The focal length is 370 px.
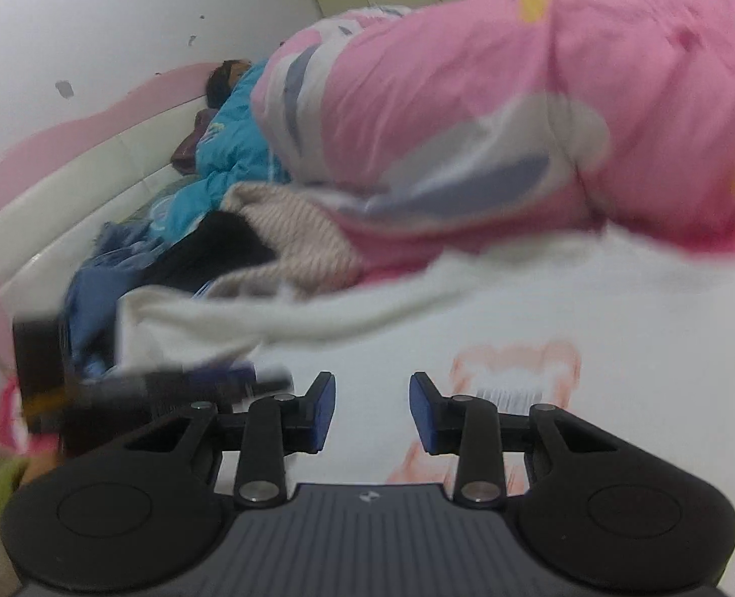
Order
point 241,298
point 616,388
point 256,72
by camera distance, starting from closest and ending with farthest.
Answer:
point 616,388, point 241,298, point 256,72

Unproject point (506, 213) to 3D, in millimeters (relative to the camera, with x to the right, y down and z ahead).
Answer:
(140, -86, 357)

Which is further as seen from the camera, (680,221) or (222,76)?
(222,76)

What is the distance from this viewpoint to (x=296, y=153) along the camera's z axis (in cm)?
47.4

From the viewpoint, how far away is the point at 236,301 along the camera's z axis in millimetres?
402

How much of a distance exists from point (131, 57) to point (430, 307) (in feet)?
5.248

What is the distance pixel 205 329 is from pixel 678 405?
434 mm

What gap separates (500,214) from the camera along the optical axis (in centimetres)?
35.8

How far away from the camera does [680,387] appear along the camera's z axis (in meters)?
0.185

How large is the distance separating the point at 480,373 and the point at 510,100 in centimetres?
23.4

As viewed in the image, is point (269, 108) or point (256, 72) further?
point (256, 72)

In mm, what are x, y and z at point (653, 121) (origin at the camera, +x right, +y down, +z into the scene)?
(265, -165, 244)

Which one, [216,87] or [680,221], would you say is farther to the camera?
[216,87]

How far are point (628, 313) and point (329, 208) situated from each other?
0.352 m

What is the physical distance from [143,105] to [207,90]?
0.939ft

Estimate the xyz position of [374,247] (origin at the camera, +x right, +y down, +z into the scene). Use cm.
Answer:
(0.8, -6.1, 44.8)

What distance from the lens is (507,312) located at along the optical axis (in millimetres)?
323

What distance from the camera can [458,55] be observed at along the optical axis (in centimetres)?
29.2

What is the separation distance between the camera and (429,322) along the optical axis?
35.1 cm

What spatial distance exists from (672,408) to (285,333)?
348 mm

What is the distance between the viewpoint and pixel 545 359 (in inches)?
10.37

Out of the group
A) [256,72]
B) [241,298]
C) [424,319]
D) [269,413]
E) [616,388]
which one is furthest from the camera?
[256,72]

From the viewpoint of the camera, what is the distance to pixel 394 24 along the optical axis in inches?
12.88
